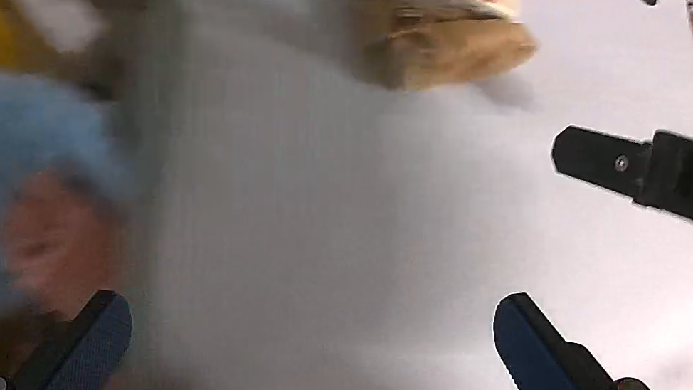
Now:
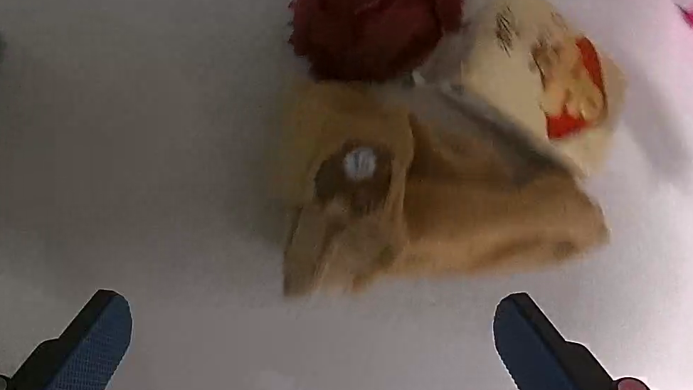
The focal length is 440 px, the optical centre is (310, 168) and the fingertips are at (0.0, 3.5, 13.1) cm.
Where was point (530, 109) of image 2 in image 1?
out of view
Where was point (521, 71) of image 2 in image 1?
out of view
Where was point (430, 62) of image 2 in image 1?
out of view
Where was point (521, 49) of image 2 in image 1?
out of view
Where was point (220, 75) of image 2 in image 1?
[316, 7]
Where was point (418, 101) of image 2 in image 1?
out of view
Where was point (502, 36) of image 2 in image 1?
out of view
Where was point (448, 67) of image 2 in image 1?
out of view
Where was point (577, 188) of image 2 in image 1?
[510, 22]
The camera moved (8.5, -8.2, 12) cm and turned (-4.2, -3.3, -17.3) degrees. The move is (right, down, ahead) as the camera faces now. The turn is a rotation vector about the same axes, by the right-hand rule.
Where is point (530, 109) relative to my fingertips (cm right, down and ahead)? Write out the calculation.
Same point in image 1: out of view, so can't triangulate
Estimated depth ≈ 14.0 cm
Right of the camera ≈ 7.7 cm
Down from the camera ≈ -2.1 cm
Offset = (right, down, depth) - fingertips = (7.7, -2.1, 14.0) - (0.0, 3.5, 13.1) = (7.7, -5.6, 0.9) cm
Would closing now pinch that exact spot? no
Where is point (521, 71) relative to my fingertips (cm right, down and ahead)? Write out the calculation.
Same point in image 1: out of view, so can't triangulate
Estimated depth ≈ 13.9 cm
Right of the camera ≈ 7.4 cm
Down from the camera ≈ -3.4 cm
Offset = (right, down, depth) - fingertips = (7.4, -3.4, 13.9) - (0.0, 3.5, 13.1) = (7.4, -6.9, 0.8) cm
Would closing now pinch that exact spot? no
